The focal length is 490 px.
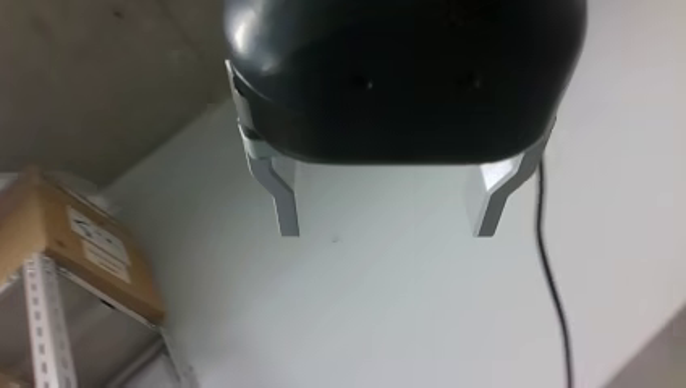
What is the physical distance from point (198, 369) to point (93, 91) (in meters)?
1.192

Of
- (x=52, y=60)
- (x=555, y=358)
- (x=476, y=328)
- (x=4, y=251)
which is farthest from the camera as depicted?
(x=52, y=60)

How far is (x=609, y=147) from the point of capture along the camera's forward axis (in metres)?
1.108

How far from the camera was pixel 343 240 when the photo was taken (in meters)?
1.287

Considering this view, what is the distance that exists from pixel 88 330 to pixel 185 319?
0.238 metres

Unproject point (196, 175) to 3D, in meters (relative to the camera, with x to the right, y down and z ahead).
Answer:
(-0.551, -0.123, 1.784)

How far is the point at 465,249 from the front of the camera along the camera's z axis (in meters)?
1.118

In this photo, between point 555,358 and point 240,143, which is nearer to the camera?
point 555,358

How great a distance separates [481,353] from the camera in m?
0.973

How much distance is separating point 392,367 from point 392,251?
0.286 metres

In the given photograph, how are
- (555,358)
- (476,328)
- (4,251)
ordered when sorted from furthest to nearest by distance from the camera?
(4,251) > (476,328) > (555,358)

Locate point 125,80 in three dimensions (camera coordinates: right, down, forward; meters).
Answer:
(-0.853, -0.495, 1.885)

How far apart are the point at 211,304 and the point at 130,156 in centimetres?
97.1

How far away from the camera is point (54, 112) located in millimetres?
1801

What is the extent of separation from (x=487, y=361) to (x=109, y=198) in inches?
63.39

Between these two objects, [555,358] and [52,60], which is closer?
[555,358]

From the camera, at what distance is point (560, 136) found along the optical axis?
1.187 m

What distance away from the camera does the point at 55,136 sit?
1.837m

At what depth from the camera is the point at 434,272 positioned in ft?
3.660

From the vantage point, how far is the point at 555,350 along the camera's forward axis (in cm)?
92.2

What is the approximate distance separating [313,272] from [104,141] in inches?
46.41

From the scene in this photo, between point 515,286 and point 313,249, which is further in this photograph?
point 313,249

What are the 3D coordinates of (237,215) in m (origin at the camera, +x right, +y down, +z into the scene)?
(-0.349, 0.020, 1.538)
